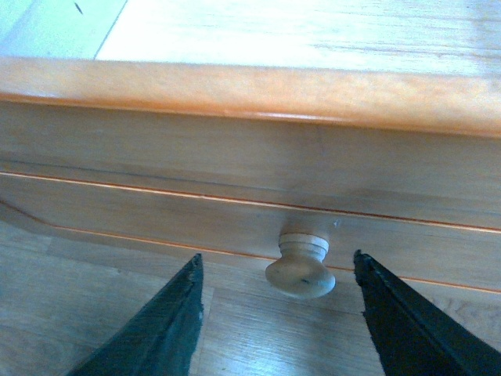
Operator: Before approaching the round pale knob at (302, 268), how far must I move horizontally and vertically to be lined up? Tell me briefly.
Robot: Approximately 0.9 cm to the right and 0.5 cm down.
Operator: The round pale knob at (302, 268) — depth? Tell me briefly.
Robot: Depth: 10.4 cm.
